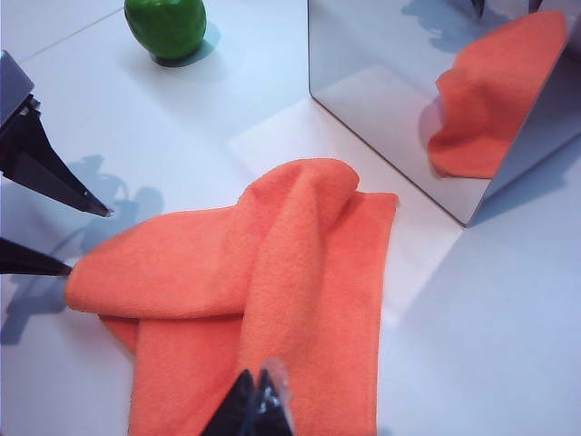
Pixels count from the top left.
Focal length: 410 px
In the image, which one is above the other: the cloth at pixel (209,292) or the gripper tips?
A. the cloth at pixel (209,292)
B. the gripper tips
A
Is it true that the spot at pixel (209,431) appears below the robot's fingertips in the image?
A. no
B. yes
B
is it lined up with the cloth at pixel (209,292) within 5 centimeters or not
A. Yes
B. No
B
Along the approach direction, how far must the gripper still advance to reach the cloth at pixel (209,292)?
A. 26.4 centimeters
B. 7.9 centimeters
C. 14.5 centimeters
C
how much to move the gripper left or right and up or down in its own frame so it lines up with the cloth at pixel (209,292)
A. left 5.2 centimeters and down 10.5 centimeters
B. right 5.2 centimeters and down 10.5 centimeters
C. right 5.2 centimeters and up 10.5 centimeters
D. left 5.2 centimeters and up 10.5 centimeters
A
